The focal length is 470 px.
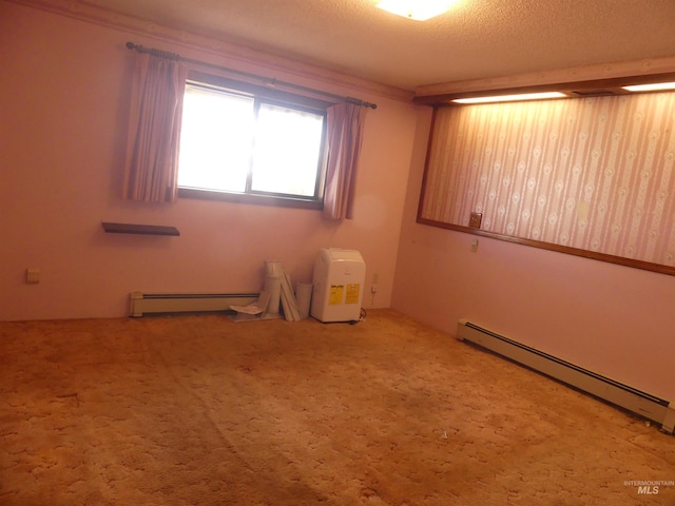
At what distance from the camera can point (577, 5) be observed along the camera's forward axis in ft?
8.26

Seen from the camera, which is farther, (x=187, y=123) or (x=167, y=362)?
(x=187, y=123)

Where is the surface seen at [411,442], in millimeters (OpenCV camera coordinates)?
(411, 1048, 2611)

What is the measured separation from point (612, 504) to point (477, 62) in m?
3.15

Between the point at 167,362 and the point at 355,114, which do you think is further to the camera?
the point at 355,114

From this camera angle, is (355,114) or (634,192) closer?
(634,192)

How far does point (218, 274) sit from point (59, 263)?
50.7 inches

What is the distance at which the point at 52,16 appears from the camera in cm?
346

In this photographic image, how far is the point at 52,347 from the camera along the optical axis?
3.22m

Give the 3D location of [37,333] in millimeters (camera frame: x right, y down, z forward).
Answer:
(-2181, 586, 3430)

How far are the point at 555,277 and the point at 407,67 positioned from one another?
2212mm

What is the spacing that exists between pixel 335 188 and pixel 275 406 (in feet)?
8.11

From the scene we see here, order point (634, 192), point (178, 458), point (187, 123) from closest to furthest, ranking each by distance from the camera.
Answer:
point (178, 458), point (634, 192), point (187, 123)

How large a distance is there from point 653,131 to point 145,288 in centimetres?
414

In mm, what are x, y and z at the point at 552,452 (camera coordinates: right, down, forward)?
(1229, 1144, 2701)

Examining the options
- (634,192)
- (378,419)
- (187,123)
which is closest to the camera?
(378,419)

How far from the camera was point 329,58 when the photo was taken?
166 inches

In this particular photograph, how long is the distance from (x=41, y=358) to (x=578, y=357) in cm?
386

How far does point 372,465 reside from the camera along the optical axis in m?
2.34

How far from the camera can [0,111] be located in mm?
3420

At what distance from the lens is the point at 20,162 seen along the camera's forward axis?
11.6 feet

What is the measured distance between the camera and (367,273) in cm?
527

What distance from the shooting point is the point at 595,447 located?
9.28 feet
